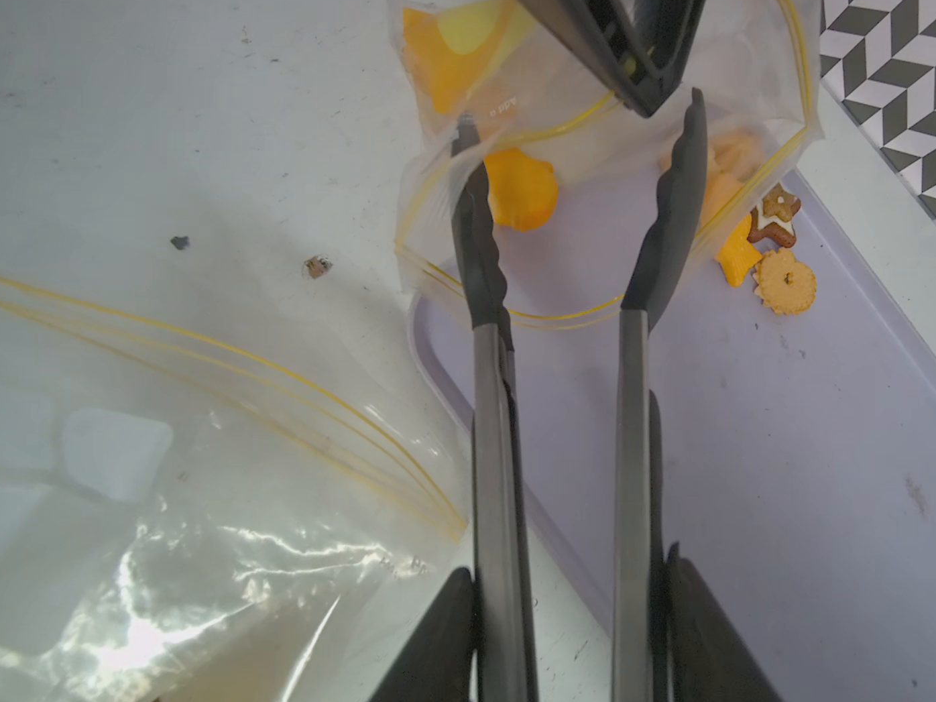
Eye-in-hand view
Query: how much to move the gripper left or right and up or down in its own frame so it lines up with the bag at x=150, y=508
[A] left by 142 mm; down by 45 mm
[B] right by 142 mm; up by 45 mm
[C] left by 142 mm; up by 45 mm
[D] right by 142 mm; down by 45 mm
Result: [A] left by 142 mm; down by 45 mm
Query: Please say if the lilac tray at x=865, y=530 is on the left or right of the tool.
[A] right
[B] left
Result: [A] right
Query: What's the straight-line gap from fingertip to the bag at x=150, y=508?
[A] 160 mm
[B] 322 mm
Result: [A] 160 mm
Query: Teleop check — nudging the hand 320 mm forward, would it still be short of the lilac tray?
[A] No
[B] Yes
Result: [A] No
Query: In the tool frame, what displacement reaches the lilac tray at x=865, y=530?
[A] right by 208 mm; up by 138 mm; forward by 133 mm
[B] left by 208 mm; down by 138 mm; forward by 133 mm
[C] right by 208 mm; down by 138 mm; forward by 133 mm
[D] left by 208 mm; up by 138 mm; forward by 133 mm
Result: [C] right by 208 mm; down by 138 mm; forward by 133 mm
